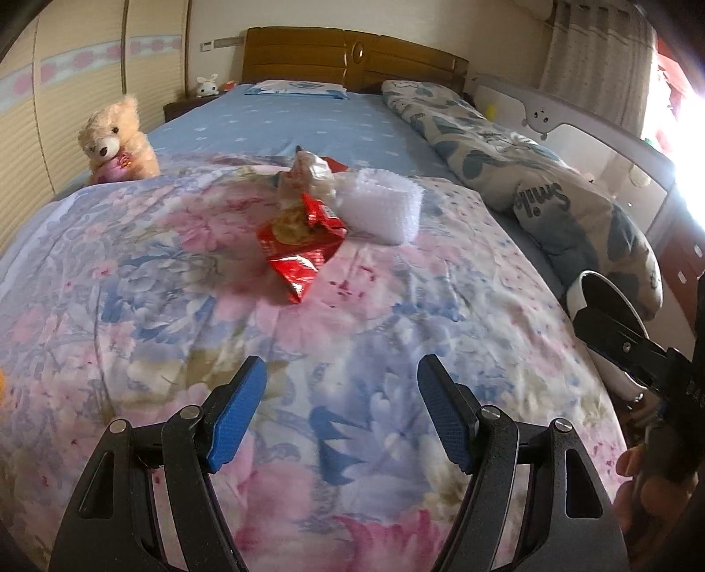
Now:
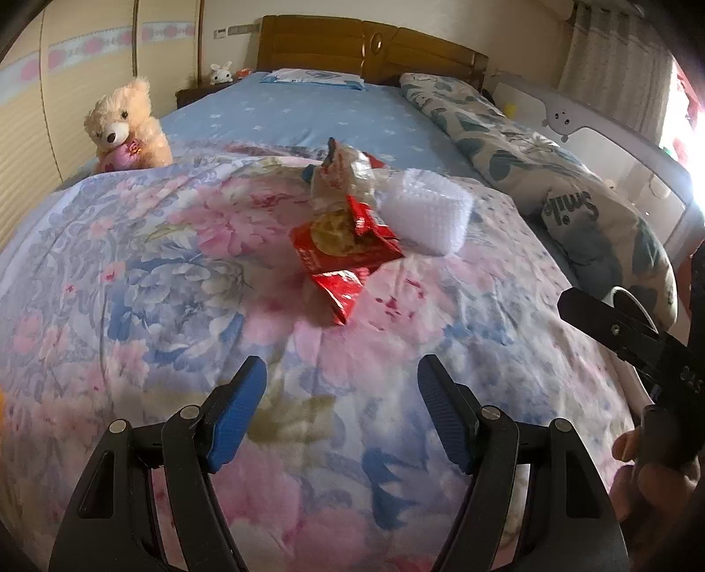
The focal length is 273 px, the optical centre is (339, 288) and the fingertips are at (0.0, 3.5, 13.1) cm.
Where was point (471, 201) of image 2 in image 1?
[421, 194]
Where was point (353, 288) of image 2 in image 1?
[308, 272]
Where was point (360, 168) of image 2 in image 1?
[318, 171]
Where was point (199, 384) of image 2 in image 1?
[175, 353]
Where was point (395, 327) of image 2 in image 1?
[346, 305]
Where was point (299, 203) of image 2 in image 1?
[269, 205]
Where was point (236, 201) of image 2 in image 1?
[213, 205]
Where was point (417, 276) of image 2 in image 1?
[370, 263]
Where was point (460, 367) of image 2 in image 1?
[406, 339]
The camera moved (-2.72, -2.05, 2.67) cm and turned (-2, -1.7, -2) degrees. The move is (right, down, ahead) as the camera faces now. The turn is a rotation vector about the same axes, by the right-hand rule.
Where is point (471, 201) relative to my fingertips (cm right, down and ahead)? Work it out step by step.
Same point in image 1: (421, 194)
Lens distortion: too large to triangulate
Depth ≈ 21.3 cm
Right of the camera ≈ 11.7 cm
Down from the camera ≈ -7.7 cm
Offset = (right, down, depth) - fingertips = (11.7, -7.7, 21.3) - (0.0, 3.5, 13.1) = (11.7, -11.2, 8.2) cm
Between the fingers? no
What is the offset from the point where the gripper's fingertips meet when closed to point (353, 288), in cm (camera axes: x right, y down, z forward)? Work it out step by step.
Same point in image 1: (308, 272)
Lens distortion: small
Without the rotation = (308, 272) rotated by (2, 1.7, 2) degrees = (317, 262)
Disparity in x = 317 - 353 = -36 px
Pixels from centre = 317 - 339 = -22 px
Depth = (focal length · move right - pixels from centre · move ahead) / disparity = (273 · (-2.72) - (-22) · 2.67) / (-36) = (-742.56 - (-58.74)) / (-36) = -683.82 / (-36) = 19.0 cm
Right of the camera = (x - centre x) · depth / focal length = (353 - 339) · 19.0 / 273 = 1.0 cm
Down from the camera = (y - centre y) · depth / focal length = (288 - 288) · 19.0 / 273 = 0.0 cm
Offset = (right, down, depth) - fingertips = (1.0, 0.0, 19.0) - (0.0, 3.5, 13.1) = (1.0, -3.5, 5.9) cm
Between the fingers? no
